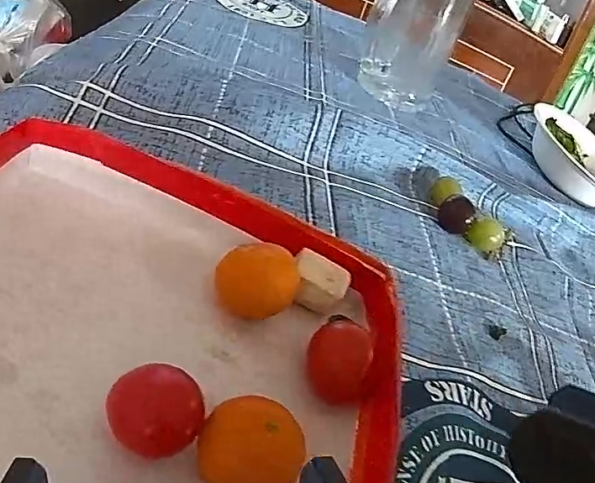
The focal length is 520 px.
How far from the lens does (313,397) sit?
20.4 centimetres

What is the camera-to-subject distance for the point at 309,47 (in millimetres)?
547

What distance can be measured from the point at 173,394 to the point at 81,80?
249 mm

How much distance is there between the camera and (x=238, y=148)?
0.33m

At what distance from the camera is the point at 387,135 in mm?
379

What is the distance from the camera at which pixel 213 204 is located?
0.25 m

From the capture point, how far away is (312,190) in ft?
1.08

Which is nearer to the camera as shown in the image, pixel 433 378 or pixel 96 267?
pixel 96 267

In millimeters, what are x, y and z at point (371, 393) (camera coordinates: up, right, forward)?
(-60, 32, 203)

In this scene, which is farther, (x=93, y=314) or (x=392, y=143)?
(x=392, y=143)

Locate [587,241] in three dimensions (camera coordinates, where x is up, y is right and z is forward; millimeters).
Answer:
(13, 282, 443)

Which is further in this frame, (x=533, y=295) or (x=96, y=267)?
(x=533, y=295)

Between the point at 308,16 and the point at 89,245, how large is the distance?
51.7 cm

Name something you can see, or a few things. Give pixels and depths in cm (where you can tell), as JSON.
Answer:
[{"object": "glass mug", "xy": [413, 35]}, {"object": "red-rimmed tray", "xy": [112, 150], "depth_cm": 23.8}]

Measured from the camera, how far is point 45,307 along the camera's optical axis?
0.598 feet

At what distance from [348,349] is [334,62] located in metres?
0.41

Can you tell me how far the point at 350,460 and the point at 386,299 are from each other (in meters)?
0.08

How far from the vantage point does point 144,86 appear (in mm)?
325
